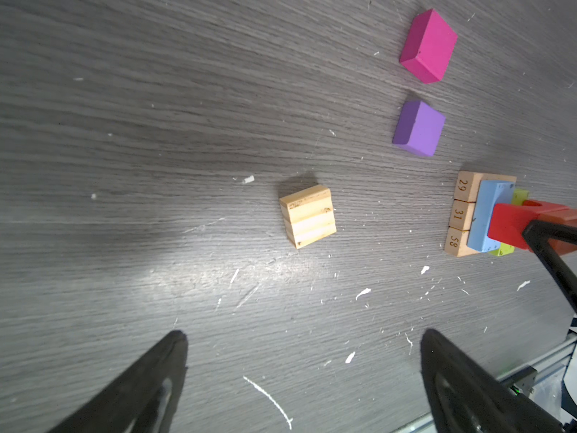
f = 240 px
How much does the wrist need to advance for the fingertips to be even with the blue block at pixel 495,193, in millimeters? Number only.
128

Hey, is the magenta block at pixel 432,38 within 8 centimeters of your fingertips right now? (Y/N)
N.

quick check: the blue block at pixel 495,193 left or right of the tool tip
right

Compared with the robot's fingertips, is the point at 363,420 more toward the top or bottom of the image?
Bottom.

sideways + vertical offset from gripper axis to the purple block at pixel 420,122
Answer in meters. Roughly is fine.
right 0.09 and up 0.06

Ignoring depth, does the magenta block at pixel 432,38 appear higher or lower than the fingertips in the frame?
Higher.

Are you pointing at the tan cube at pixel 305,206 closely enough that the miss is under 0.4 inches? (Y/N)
N.

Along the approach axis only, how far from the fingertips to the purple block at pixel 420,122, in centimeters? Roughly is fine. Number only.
11

